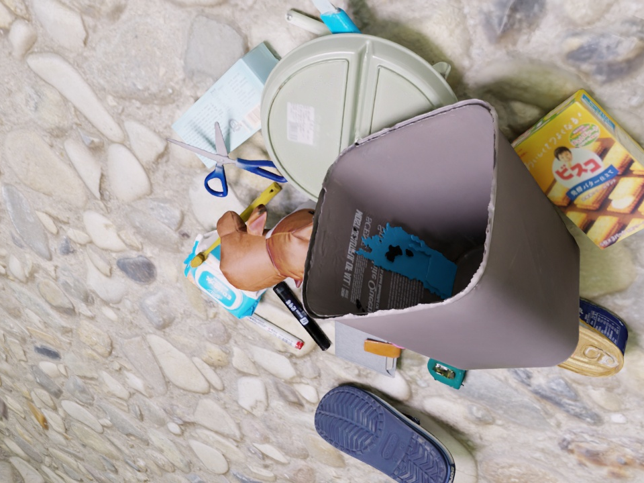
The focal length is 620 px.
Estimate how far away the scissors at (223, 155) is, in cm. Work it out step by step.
Edges: (168, 139), (286, 182)
Real size parallel to the image plane ≈ 16.0 cm
Size in pixels = √((286 − 168)² + (182 − 139)²) = 126 px
Depth = focal length × real size / size in pixels = 620 × 16.0 / 126 = 78.7 cm
